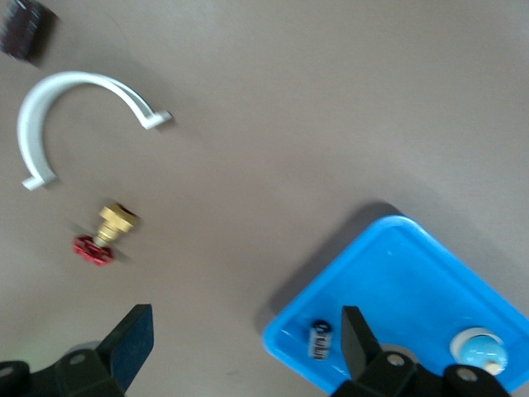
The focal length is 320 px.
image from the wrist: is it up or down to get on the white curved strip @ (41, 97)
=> up
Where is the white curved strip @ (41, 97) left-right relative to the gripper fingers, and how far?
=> left by 9.7 inches
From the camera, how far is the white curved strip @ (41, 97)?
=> 14.1 inches
